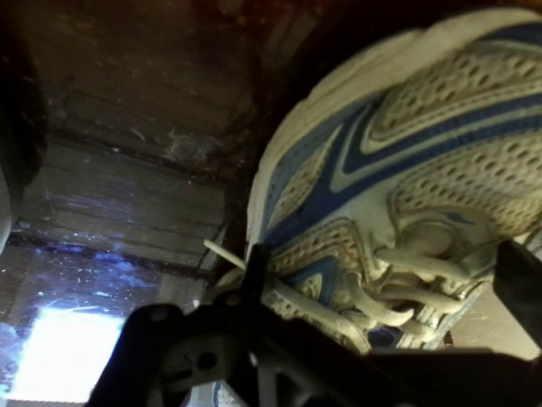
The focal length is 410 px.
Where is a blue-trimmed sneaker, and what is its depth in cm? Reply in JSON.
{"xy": [433, 151], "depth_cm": 13.0}
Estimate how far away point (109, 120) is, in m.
0.16
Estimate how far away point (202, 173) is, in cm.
18.9
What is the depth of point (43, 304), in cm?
26.9
